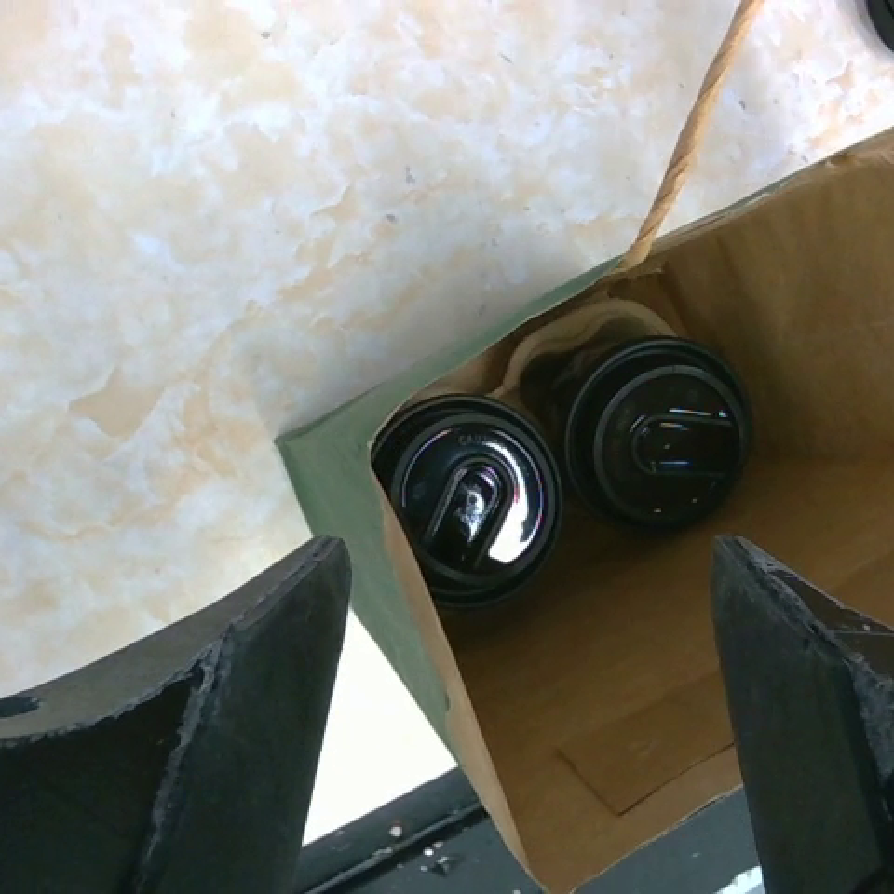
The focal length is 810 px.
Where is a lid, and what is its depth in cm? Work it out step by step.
Pixel: (660, 418)
Endpoints: (629, 520), (688, 343)
Size in pixels = √((688 - 629)² + (520 - 343)²) = 187 px
Physical size ≈ 8.1 cm
Distance from the camera = focal length × physical size / size in pixels = 810 × 8.1 / 187 = 35.1 cm
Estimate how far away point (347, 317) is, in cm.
42.3
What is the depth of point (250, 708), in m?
0.10
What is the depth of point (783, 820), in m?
0.11
